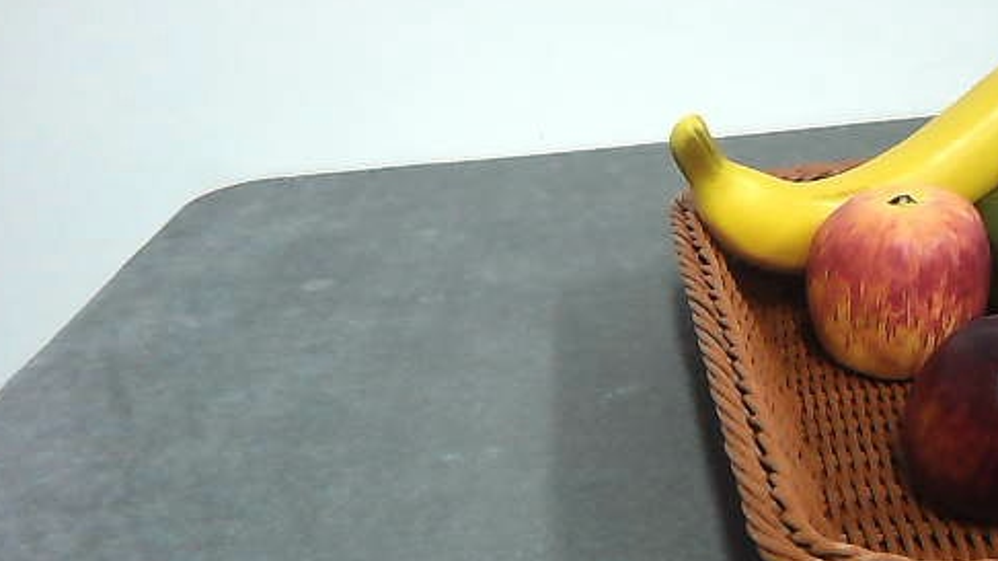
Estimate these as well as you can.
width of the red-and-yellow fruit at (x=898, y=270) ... 6.7 centimeters
